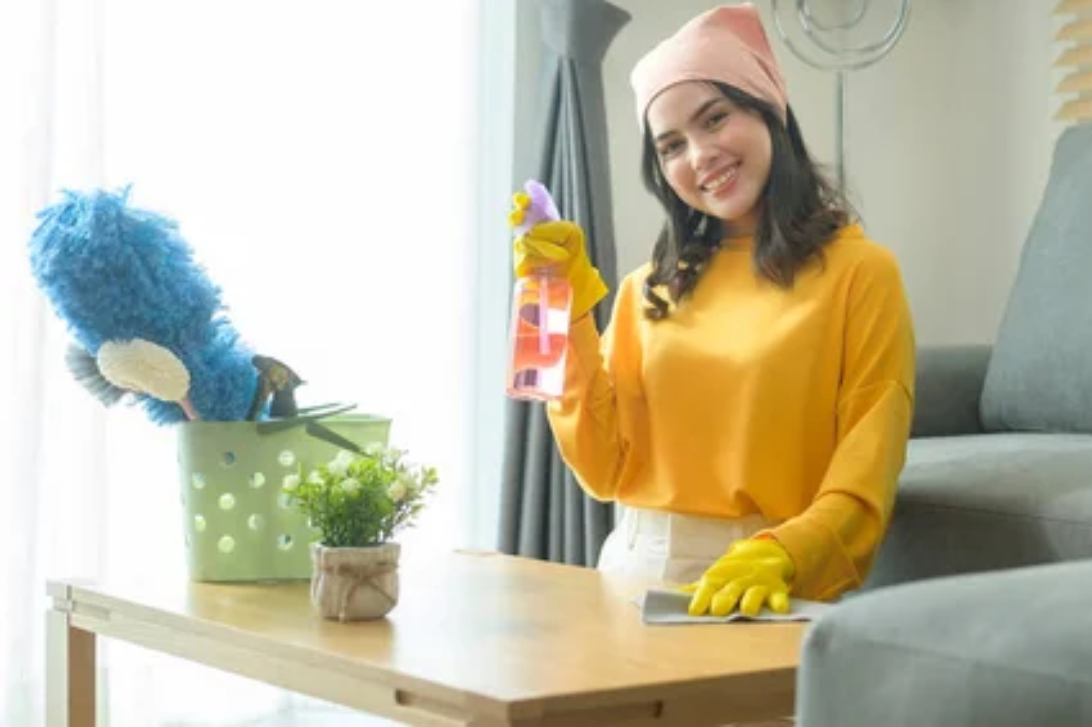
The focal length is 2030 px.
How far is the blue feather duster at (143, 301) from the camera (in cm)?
221.5
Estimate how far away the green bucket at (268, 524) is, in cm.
220.5
